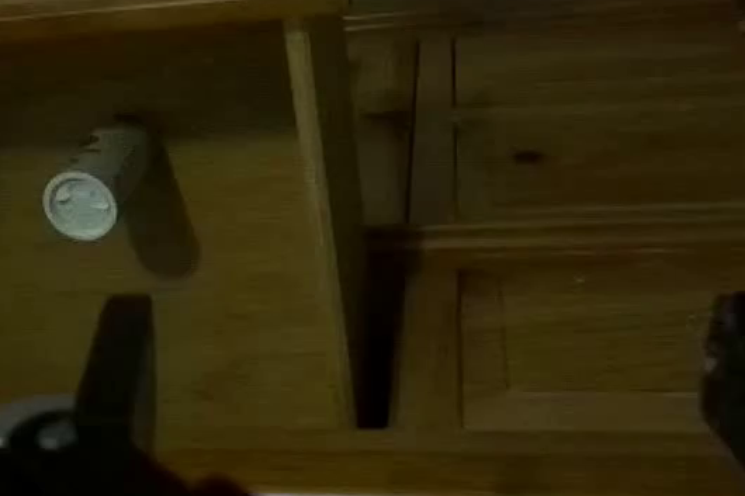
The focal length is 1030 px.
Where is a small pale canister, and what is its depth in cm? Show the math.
Position in the image: (94, 184)
Opposite edges: (59, 229), (146, 132)
Apparent span = √((146 - 59)² + (229 - 132)²) = 130 px
Real span ≈ 7.3 cm
Depth = focal length × real span / apparent span = 1030 × 7.3 / 130 = 57.8 cm
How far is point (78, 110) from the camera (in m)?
0.601
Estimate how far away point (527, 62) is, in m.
0.931
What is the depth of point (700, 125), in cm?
76.5
